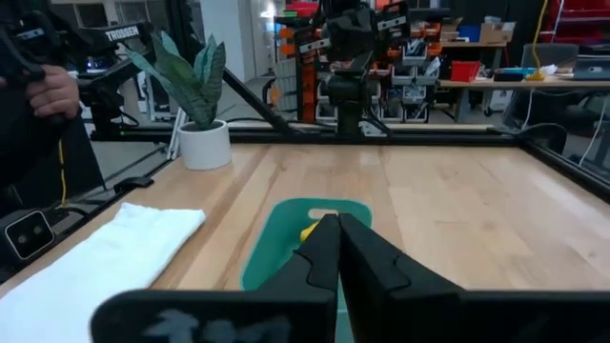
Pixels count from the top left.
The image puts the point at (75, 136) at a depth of 225 cm.
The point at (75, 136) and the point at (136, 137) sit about 196 cm from each other.
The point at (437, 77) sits 212 cm from the camera.
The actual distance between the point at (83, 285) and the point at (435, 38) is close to 233 cm.
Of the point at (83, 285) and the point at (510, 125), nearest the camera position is the point at (83, 285).
